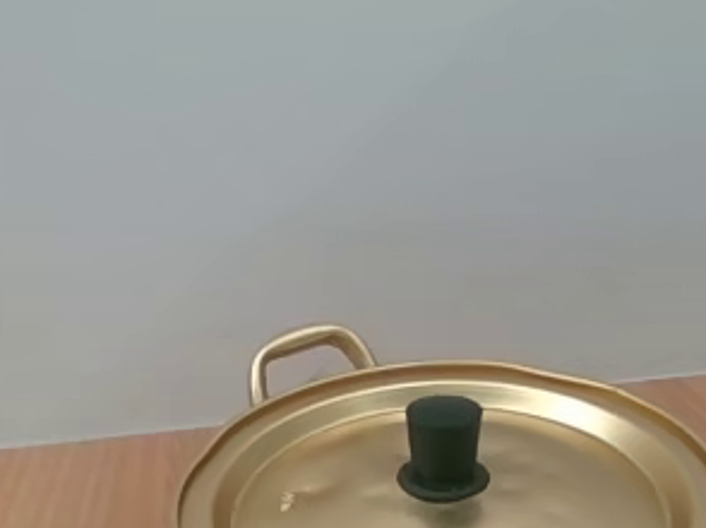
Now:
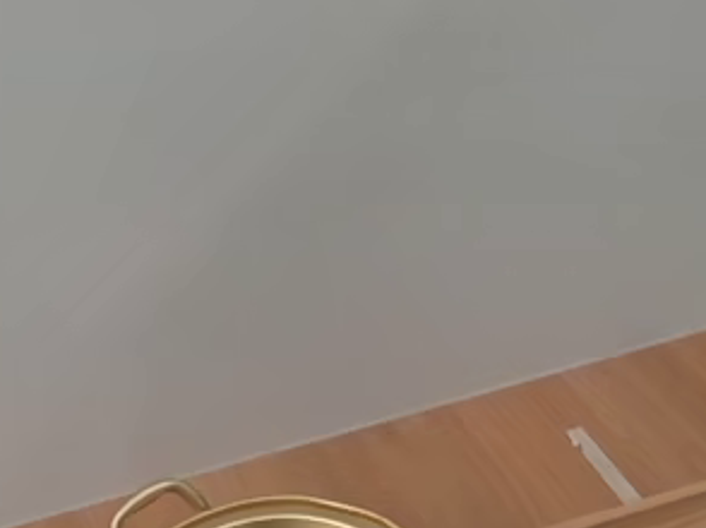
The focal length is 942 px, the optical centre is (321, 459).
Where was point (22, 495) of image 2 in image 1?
[152, 394]
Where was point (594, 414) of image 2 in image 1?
out of view
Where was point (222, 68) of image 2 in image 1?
out of view
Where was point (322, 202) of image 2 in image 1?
[567, 59]
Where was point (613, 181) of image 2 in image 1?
out of view
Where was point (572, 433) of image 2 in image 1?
out of view
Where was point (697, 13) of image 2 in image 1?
out of view
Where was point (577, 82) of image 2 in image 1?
out of view
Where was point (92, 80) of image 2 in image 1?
out of view
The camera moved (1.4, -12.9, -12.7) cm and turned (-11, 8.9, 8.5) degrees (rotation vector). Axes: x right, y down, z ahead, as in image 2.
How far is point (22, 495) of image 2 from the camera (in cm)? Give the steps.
Same point in image 1: (152, 394)
Lens distortion: small
With the camera's turn undone = (152, 394) rotated by (11, -8.9, -8.5) degrees = (-35, 240)
Shift in y = 240 - 495 = -255 px
Pixels from centre = 240 - 459 = -219 px
Depth = (focal length * move down - pixels from centre * move ahead) / shift = (942 * (-12.9) - (-219) * (-12.7)) / (-255) = (-12151.8 - 2781.3) / (-255) = -14933.1 / (-255) = 58.6 cm
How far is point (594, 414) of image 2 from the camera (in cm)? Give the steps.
Same point in image 1: out of view, so can't triangulate
Depth by eye ~ 61.7 cm
